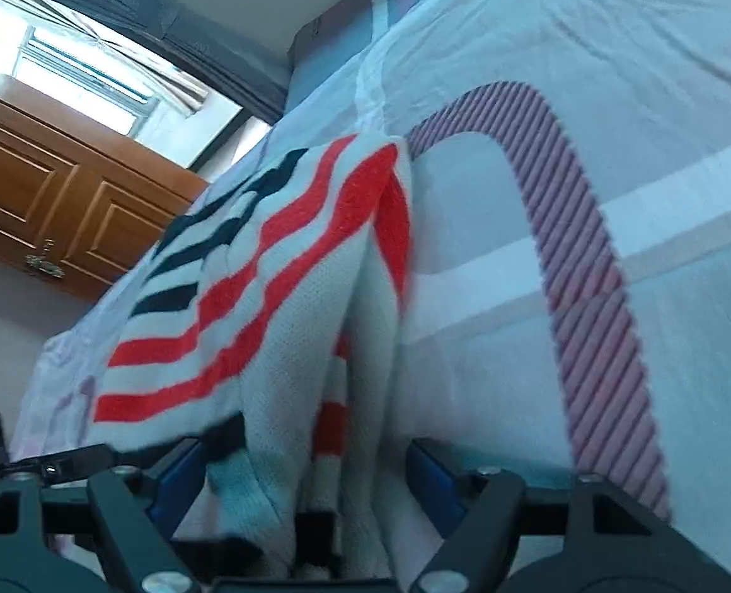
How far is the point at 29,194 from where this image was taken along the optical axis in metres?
1.74

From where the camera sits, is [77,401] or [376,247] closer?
[376,247]

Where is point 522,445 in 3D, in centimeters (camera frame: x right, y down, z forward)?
(4.8, 4.3, 12.9)

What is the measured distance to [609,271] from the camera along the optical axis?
0.428 feet

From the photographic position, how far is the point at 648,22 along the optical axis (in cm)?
14.7

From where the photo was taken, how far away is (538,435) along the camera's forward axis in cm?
12.7

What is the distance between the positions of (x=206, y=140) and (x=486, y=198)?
11.551 feet

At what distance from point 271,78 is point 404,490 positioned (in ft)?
5.86

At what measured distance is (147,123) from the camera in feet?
10.81

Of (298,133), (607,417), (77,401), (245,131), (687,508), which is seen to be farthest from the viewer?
(245,131)

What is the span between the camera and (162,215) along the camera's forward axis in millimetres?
2174

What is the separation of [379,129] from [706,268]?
203 millimetres

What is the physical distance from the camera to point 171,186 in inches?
89.13

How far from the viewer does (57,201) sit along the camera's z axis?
72.34 inches

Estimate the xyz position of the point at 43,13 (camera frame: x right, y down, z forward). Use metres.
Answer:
(-2.340, -2.278, 2.464)

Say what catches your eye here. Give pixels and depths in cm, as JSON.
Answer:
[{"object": "wooden door", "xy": [30, 196], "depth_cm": 174.5}, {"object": "bed", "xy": [698, 228], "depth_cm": 11.1}]

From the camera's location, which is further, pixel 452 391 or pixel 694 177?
pixel 452 391

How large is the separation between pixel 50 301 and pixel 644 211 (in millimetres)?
2265
